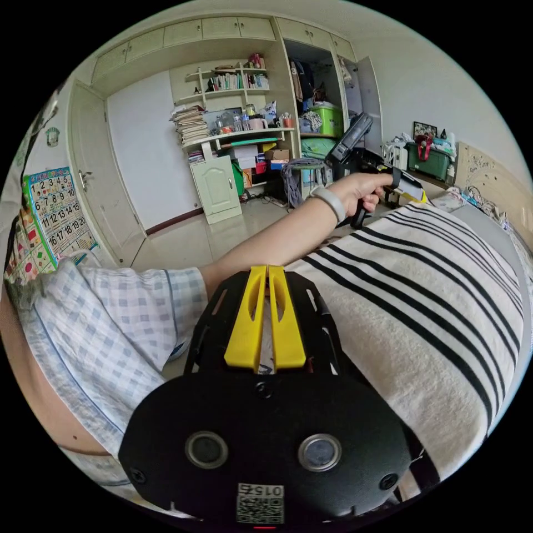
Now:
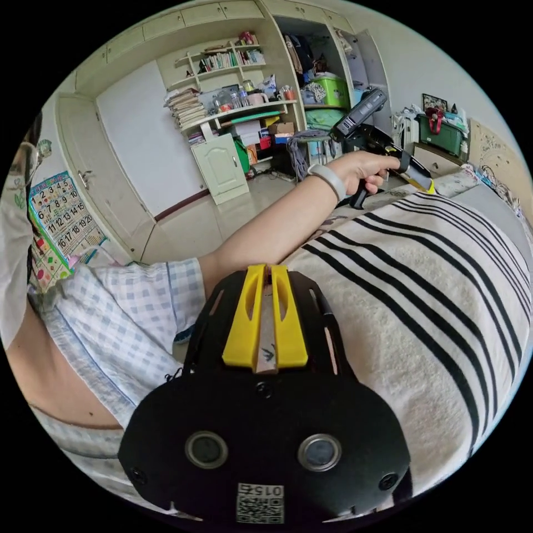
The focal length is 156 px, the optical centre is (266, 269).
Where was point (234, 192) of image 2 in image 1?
[227, 213]
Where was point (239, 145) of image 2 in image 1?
[235, 168]
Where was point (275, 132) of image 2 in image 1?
[271, 158]
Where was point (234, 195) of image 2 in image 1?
[227, 216]
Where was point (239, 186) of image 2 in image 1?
[232, 207]
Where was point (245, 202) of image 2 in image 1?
[237, 224]
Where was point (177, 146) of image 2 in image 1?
[177, 162]
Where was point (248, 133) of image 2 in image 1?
[245, 157]
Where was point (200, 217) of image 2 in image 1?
[191, 235]
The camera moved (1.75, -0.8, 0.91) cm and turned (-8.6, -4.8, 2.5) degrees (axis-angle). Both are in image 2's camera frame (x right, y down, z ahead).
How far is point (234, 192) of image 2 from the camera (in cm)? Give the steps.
Match in image 1: (227, 213)
Lens distortion: too large to triangulate
Estimated depth ≈ 150.7 cm
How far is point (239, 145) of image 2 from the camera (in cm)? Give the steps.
Match in image 1: (235, 168)
Lens distortion: too large to triangulate
Estimated depth ≈ 133.2 cm
